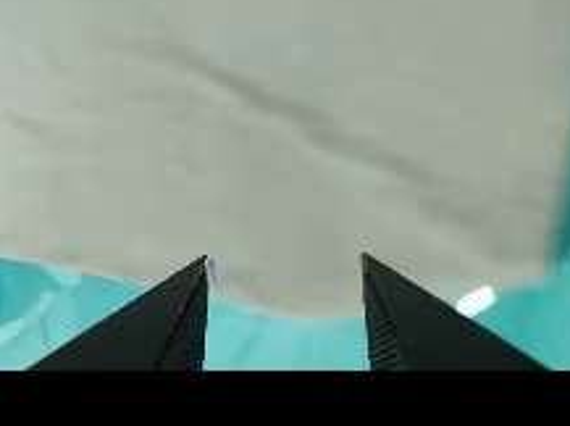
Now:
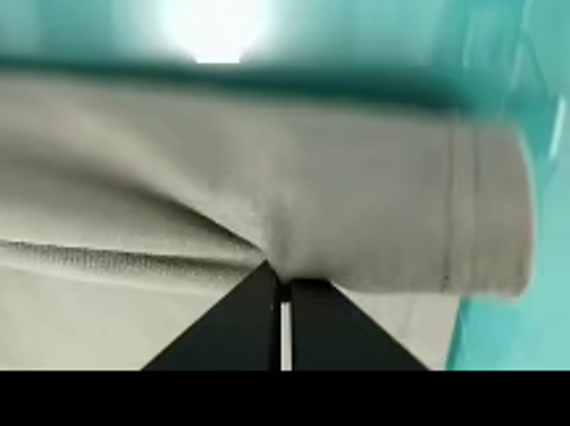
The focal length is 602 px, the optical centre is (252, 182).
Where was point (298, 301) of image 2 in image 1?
on the gripper
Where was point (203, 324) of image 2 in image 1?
on the gripper
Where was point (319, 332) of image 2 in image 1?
on the gripper
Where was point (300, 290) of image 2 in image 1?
on the gripper
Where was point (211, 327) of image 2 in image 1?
on the gripper
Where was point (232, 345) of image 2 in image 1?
on the gripper
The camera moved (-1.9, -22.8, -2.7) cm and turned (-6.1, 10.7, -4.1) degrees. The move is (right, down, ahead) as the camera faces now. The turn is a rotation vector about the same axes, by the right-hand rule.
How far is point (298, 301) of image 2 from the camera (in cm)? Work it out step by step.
Same point in image 1: it moves with the camera, so can't triangulate
Depth ≈ 13.6 cm
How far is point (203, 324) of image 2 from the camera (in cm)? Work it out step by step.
Same point in image 1: it moves with the camera, so can't triangulate
Depth ≈ 12.2 cm
